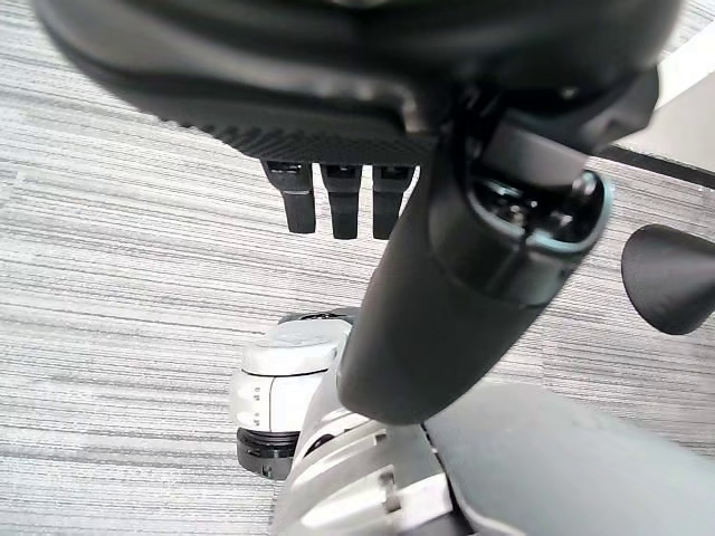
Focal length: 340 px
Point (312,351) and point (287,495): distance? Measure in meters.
~0.177 m
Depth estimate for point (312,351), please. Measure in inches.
~11.9 in
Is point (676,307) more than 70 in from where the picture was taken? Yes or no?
no
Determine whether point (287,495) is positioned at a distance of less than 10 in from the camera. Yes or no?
yes
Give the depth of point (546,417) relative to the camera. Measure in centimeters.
~12.0 cm
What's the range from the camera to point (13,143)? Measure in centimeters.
~52.5 cm
